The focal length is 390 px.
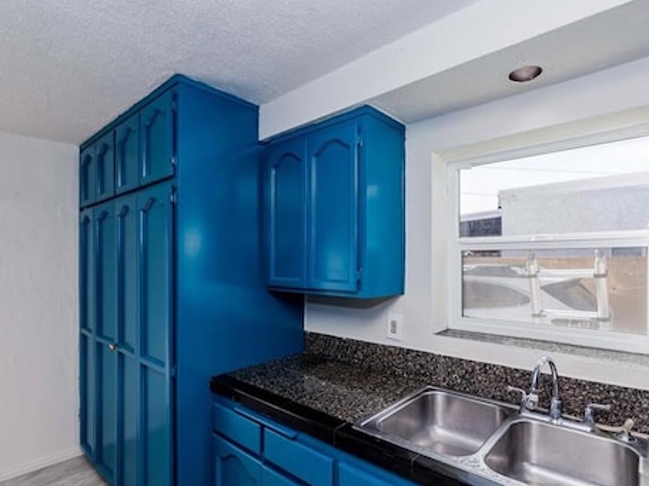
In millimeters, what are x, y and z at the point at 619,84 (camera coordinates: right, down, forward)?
(1051, -560, 1368)

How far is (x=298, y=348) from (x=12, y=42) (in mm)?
1910

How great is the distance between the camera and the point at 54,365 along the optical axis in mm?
2717

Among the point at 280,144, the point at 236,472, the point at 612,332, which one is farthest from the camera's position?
the point at 280,144

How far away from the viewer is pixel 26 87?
76.9 inches

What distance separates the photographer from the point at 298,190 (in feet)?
6.43

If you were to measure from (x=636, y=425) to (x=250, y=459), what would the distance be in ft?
4.81

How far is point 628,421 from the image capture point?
1196 millimetres

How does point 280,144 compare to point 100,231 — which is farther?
point 100,231

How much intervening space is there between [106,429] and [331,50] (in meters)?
2.52

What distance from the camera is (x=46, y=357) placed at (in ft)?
8.82

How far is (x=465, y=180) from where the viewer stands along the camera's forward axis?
1.92m

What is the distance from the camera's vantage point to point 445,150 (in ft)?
6.06

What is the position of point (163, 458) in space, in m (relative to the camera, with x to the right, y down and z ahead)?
(-0.76, 1.02, 1.80)

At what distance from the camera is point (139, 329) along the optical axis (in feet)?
6.51

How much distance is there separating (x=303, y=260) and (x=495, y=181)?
3.29ft

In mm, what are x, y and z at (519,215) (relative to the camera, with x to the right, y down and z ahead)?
(893, -121, 1740)

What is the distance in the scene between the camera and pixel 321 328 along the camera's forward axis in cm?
228

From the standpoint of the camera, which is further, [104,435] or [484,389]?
[104,435]

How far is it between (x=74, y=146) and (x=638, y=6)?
3.21m

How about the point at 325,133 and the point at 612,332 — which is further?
the point at 325,133

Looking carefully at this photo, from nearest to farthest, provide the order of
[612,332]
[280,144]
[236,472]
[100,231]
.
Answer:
1. [612,332]
2. [236,472]
3. [280,144]
4. [100,231]

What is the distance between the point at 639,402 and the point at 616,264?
511mm
